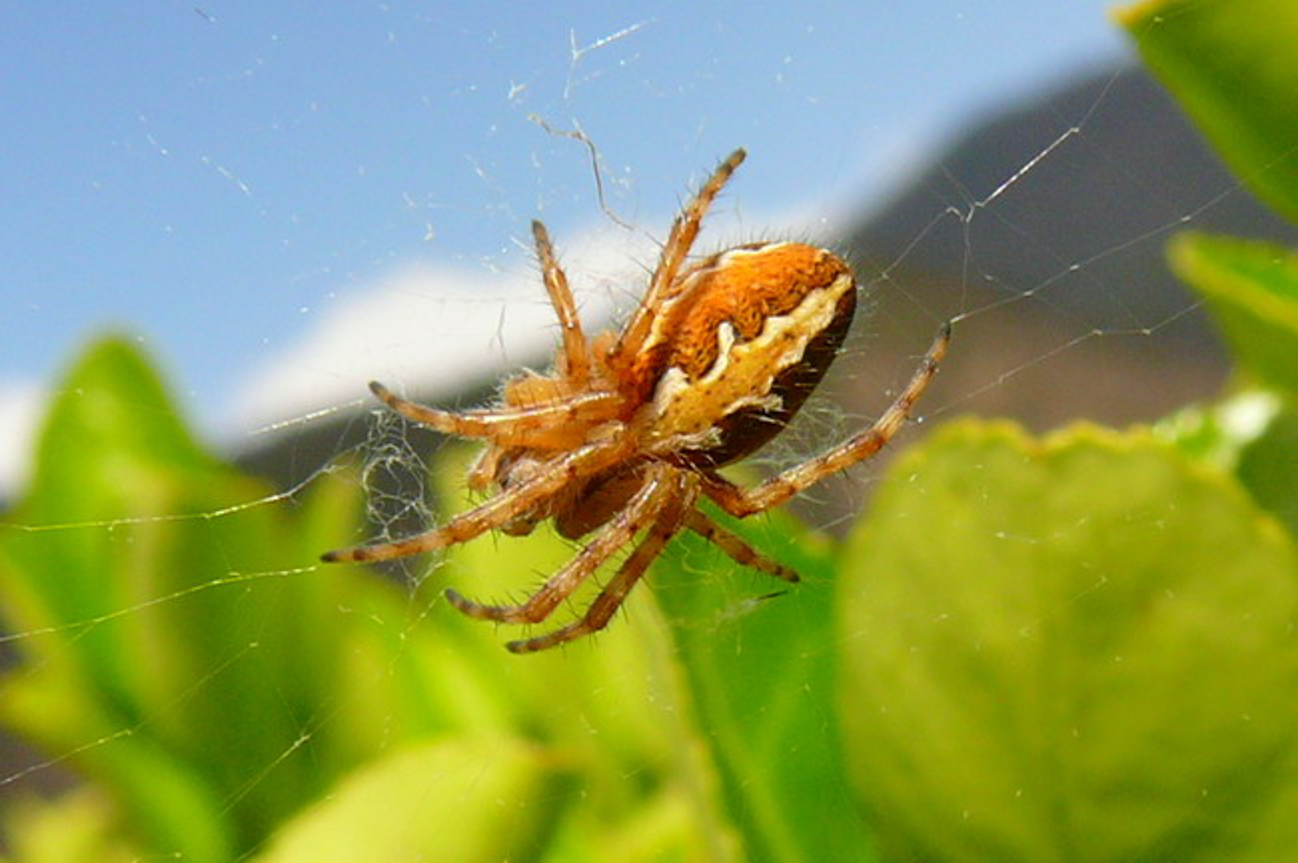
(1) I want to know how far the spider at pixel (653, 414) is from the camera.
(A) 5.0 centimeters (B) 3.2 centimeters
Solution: A
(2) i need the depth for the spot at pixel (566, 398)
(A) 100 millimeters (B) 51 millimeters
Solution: B
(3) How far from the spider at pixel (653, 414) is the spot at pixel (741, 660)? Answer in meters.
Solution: 0.009 meters.
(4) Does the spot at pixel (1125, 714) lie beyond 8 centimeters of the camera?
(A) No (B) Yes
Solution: A
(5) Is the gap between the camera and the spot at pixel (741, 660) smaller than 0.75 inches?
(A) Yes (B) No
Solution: B
